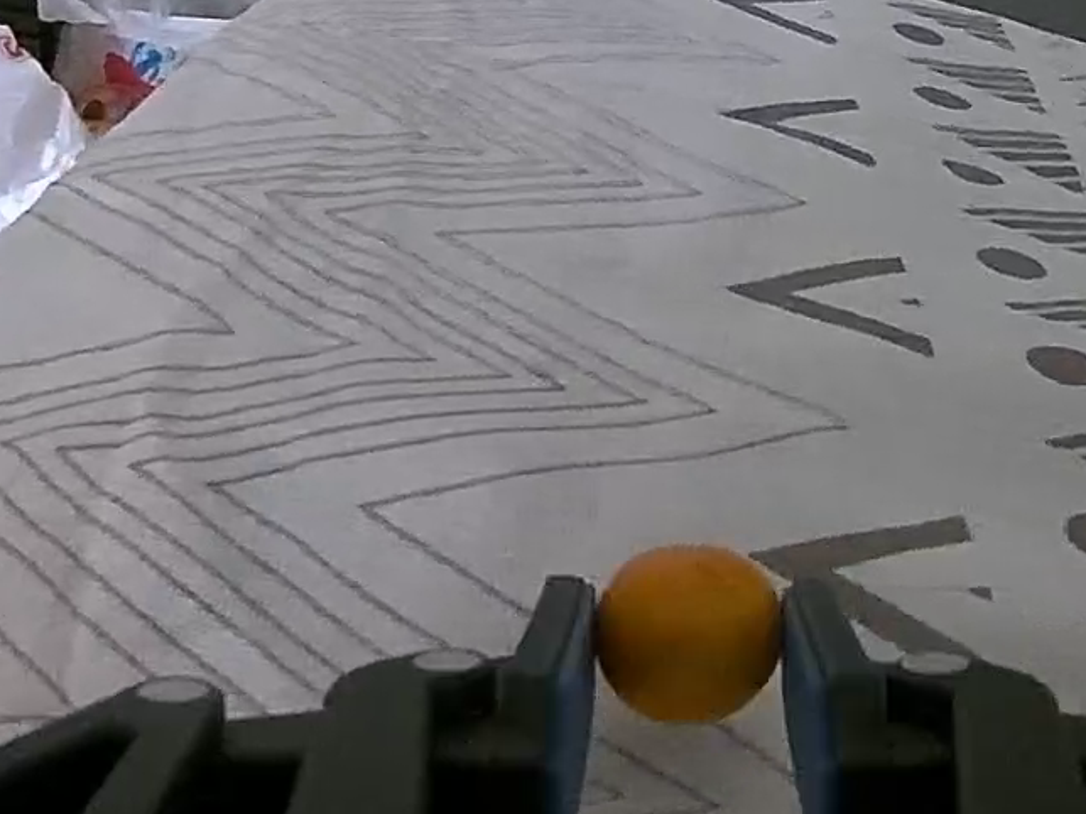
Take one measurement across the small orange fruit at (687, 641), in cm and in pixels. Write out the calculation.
Real span ≈ 2.0 cm
Edges: (687, 546), (687, 721)
Span in pixels = 721 − 546 = 175 px
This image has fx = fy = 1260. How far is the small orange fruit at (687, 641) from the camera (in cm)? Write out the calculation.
Distance = focal length × real span / span in pixels = 1260 × 2.0 / 175 = 14.4 cm
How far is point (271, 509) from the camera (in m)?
0.20
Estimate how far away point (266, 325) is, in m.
0.23
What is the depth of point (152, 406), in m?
0.20
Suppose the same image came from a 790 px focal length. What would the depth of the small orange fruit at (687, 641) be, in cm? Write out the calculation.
Distance = focal length × real span / span in pixels = 790 × 2.0 / 175 = 9.0 cm
